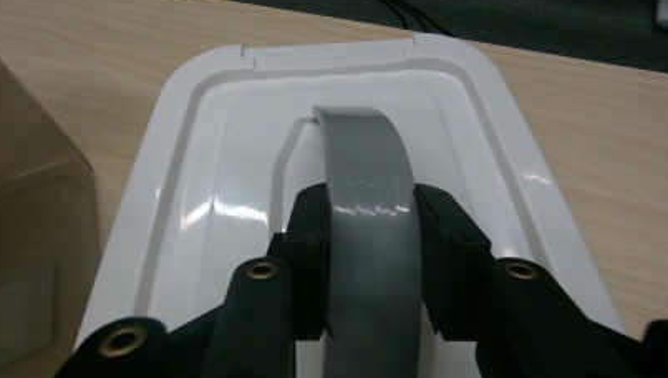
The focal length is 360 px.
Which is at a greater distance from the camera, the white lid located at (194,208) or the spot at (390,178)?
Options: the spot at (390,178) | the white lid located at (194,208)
the white lid located at (194,208)
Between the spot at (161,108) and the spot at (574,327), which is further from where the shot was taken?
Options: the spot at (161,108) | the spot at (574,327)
the spot at (161,108)
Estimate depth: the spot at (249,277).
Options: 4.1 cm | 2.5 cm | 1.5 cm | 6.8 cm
6.8 cm
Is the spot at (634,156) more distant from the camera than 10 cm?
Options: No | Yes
Yes
